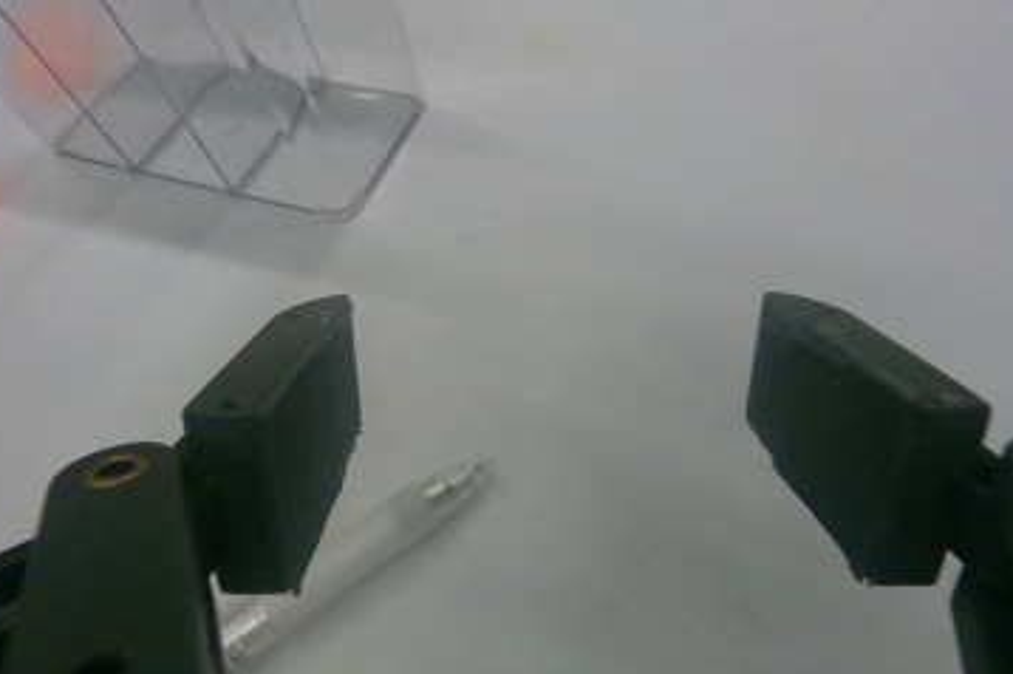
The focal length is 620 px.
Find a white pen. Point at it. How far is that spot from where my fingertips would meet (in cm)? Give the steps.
Where the fingertips would meet: pixel (559, 375), depth ≈ 11.2 cm
White pen: pixel (400, 522), depth ≈ 13.6 cm
Forward = object depth - fingertip depth = 13.6 - 11.2 = 2.4 cm
Right of the fingertips ≈ -3.3 cm
Down from the fingertips ≈ 3.4 cm
Straight-line distance = √(forward² + right² + down²) = √(2.4² + (-3.3)² + 3.4²) = 5.3 cm
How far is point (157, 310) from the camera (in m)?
0.178
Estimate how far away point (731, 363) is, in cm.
15.2
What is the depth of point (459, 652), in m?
0.124
